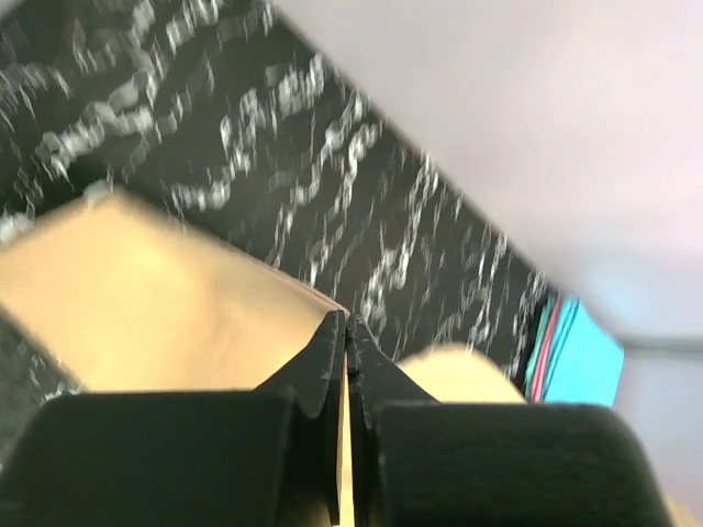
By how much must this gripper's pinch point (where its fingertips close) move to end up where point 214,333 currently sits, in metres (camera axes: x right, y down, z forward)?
(-0.149, 0.052, 0.318)

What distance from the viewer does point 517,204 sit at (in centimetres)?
71.8

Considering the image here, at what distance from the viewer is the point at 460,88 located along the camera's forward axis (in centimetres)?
55.7

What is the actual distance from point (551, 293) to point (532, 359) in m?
0.159

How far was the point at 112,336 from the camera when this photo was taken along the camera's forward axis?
0.408m

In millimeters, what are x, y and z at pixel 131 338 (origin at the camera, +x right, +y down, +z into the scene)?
(-218, 70, 417)

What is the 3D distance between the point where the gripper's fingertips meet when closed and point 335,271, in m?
0.423

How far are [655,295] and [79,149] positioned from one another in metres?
0.923

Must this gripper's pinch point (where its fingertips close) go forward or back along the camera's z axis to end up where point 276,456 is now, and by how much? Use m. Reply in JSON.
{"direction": "back", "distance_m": 0.111}

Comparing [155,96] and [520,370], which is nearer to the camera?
[155,96]

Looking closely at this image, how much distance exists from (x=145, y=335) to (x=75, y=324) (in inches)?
2.43

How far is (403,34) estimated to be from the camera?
0.520m

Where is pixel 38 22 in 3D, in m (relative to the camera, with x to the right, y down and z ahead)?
(-0.294, -0.229, 0.397)

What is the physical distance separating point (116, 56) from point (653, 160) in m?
0.637

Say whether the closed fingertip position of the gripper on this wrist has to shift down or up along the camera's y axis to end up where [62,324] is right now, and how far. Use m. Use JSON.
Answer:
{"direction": "down", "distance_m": 0.032}

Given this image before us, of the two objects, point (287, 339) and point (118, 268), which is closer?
point (118, 268)

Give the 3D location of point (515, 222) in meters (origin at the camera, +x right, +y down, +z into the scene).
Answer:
(0.290, -0.081, 0.763)

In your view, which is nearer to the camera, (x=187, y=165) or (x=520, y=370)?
(x=187, y=165)

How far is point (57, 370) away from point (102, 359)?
3.6 cm

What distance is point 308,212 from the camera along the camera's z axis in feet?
1.817

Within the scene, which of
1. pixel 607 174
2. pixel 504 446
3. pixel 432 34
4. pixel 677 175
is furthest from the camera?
pixel 607 174

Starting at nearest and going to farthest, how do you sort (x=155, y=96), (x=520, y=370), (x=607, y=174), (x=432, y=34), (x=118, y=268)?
(x=118, y=268), (x=155, y=96), (x=432, y=34), (x=607, y=174), (x=520, y=370)

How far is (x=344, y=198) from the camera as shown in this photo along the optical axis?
0.592 m

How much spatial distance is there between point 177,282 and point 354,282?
0.232m

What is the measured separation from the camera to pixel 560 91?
50.4cm

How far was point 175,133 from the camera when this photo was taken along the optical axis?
1.517ft

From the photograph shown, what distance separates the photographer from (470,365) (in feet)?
2.349
